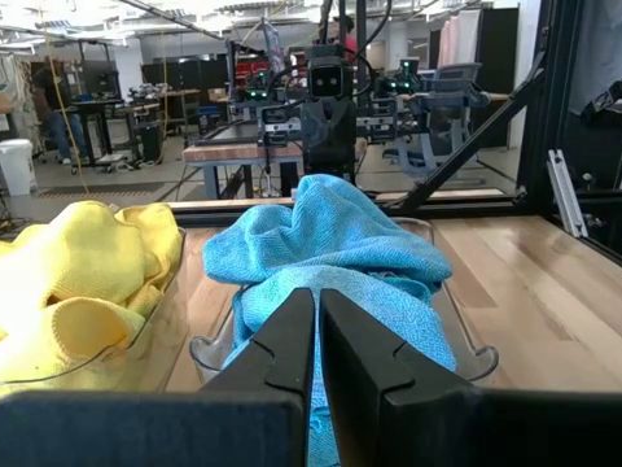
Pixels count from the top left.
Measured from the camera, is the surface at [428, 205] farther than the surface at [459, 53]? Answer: no
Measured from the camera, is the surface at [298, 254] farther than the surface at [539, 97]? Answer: no
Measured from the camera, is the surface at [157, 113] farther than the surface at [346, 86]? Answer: yes
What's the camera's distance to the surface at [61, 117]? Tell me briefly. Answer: 4.313m or so.
